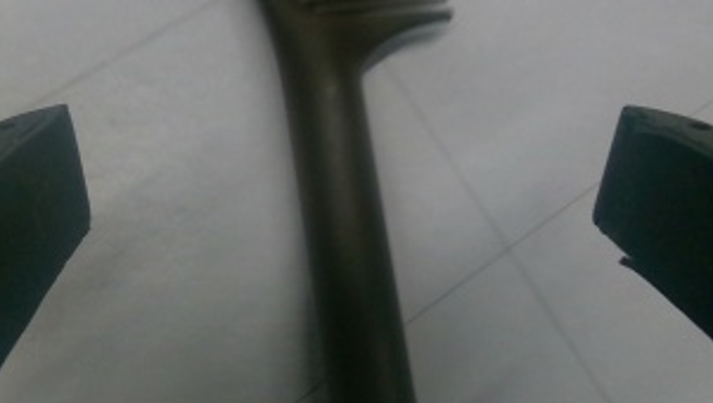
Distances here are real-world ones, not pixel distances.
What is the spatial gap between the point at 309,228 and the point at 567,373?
2.97 inches

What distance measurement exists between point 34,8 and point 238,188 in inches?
2.61

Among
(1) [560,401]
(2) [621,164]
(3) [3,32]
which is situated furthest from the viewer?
(1) [560,401]

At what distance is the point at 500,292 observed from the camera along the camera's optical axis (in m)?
0.135

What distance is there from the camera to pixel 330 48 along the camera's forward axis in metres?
0.123

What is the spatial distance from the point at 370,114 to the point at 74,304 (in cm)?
8.4

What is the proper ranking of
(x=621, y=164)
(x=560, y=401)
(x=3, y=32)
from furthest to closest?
(x=560, y=401) → (x=3, y=32) → (x=621, y=164)

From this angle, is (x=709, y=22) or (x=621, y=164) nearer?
(x=621, y=164)

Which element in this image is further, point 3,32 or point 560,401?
point 560,401

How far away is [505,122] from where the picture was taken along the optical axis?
0.137m

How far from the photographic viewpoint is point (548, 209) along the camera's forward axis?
0.453 ft

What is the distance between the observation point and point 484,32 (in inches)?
5.38

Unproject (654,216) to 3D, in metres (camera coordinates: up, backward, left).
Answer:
(-0.002, -0.084, -0.046)

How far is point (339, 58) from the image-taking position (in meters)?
0.123

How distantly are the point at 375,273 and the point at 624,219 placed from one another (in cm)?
4.3

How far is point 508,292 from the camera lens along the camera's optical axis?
135 mm

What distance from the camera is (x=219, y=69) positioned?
0.123m

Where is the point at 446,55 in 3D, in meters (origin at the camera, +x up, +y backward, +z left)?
(0.038, -0.134, -0.023)

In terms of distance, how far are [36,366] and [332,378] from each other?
0.071 m

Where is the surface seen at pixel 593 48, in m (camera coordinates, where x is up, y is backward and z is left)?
(0.041, -0.142, -0.063)

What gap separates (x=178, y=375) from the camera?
119 mm

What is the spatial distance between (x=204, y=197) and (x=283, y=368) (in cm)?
4.5
